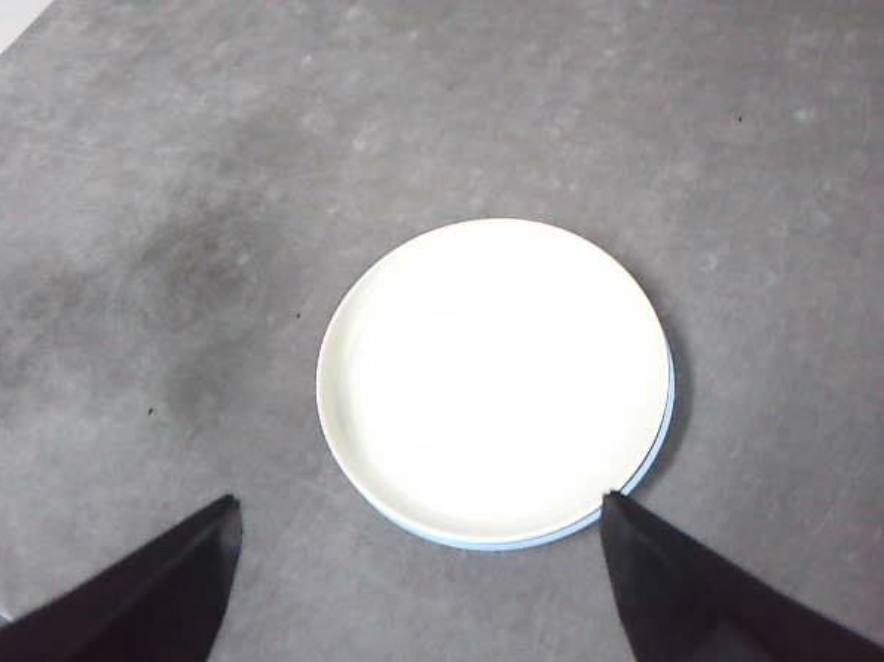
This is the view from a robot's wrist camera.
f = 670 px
> How far laterally do the gripper fingers have to travel to be aligned with the white plate at pixel (495, 367), in centimeters? Just the number. Positive means left.
-4.6
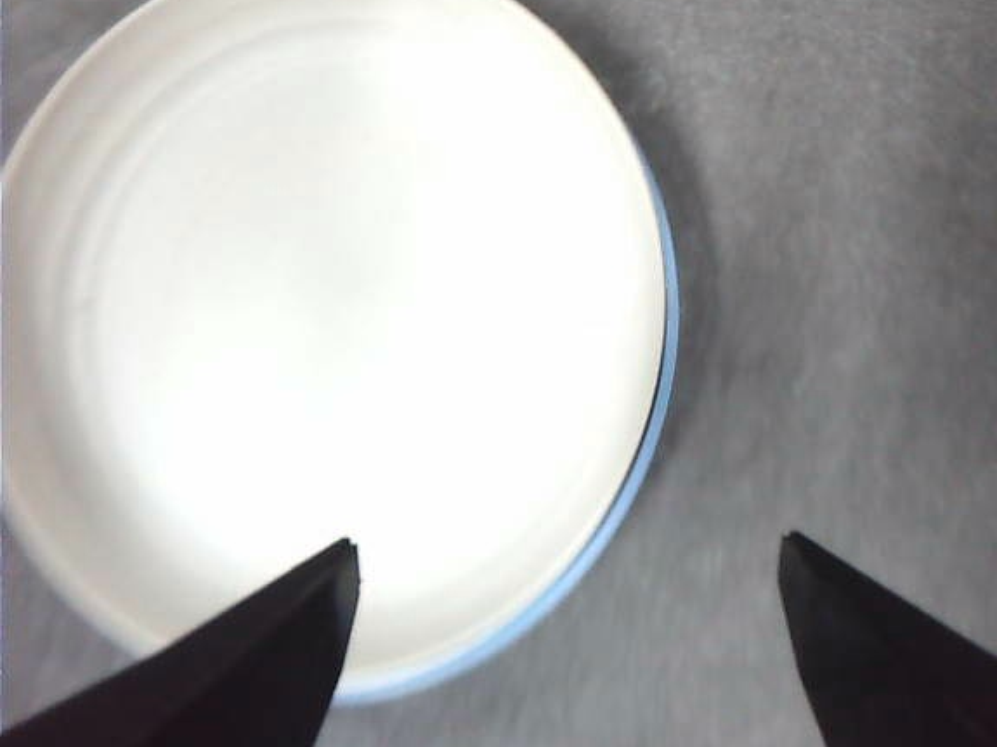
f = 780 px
> How far laterally do the gripper fingers have to travel to be aligned with the white plate at pixel (340, 267), in centimeters? Just the number. Positive means left.
7.3
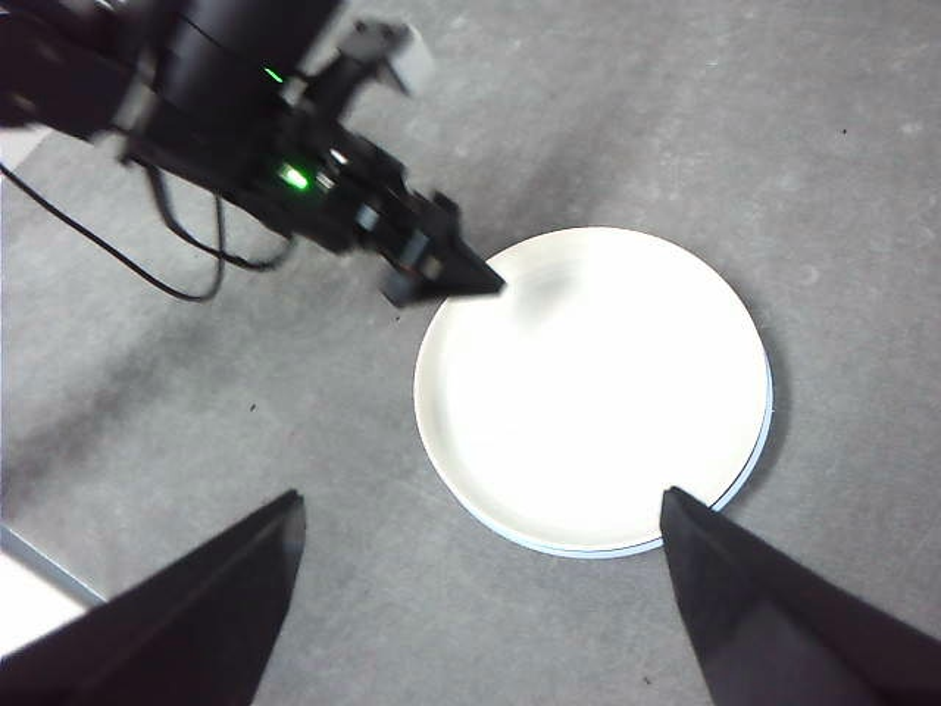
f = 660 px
> How far laterally do the gripper fingers have to travel to be aligned with the white plate at pixel (599, 386), in centimeters? Just the number. Count left as positive.
-7.2
